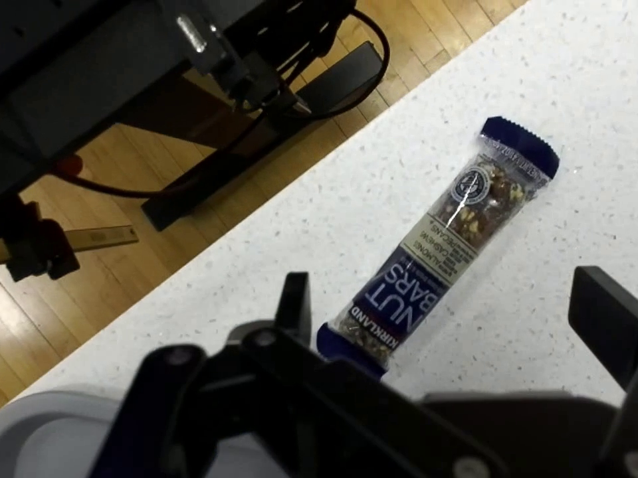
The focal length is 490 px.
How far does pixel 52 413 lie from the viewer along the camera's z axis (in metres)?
0.279

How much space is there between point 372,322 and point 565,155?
139 millimetres

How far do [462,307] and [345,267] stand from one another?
0.227 ft

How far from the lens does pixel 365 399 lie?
0.289 ft

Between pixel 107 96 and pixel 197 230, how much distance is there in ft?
3.070

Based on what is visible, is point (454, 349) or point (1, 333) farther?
point (1, 333)

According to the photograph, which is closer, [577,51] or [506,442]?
[506,442]

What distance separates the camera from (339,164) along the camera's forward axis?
0.880 feet

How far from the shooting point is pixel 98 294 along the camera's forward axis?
121.7cm

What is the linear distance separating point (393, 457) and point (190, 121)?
2.000 ft

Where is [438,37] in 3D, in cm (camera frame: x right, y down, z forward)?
(28.0, -47.3, 112.8)

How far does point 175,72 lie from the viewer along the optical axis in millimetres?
277

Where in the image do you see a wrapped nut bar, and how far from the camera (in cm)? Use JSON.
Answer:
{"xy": [438, 245], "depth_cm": 24.7}

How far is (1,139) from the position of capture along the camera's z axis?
279 millimetres

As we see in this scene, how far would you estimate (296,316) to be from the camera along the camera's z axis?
0.424ft

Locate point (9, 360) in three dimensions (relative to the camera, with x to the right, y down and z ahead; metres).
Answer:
(-0.758, 0.300, 1.249)

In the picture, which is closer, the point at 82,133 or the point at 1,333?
the point at 82,133

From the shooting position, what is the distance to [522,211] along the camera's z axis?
10.31 inches
